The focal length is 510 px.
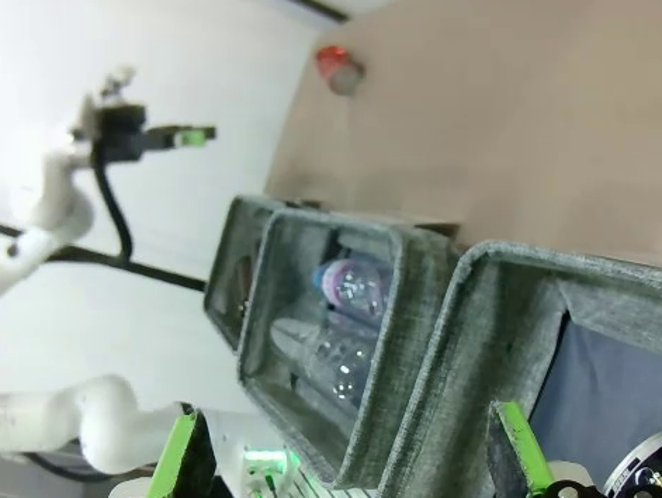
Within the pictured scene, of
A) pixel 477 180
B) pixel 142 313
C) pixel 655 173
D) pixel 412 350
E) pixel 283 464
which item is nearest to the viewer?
pixel 655 173

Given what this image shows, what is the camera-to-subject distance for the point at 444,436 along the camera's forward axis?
0.324 meters

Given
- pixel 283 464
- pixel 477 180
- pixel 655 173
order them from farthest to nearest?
pixel 283 464, pixel 477 180, pixel 655 173

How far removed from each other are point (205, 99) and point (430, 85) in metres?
1.058

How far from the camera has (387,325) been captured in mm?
366

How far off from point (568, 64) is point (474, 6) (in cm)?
19.7

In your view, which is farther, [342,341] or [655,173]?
[342,341]

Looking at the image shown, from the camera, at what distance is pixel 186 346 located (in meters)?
1.523

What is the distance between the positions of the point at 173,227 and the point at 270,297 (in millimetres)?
888

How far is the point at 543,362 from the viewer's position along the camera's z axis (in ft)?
1.070

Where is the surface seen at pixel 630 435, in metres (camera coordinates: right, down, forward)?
(0.178, 0.109, 0.255)

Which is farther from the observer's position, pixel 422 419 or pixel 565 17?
pixel 565 17

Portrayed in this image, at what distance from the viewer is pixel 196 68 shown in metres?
1.471

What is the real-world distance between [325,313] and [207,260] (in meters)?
0.915

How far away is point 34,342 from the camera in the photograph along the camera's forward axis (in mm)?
1382

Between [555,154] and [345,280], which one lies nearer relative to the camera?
[555,154]

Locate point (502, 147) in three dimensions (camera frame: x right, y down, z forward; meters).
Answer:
(0.155, -0.094, 0.443)

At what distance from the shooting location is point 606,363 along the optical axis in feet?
0.932

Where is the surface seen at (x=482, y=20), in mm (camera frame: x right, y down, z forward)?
(167, -254, 515)

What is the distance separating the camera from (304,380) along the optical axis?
0.620 meters

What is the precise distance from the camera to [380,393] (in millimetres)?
368

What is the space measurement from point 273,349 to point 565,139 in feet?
1.393

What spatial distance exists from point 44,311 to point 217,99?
821 millimetres
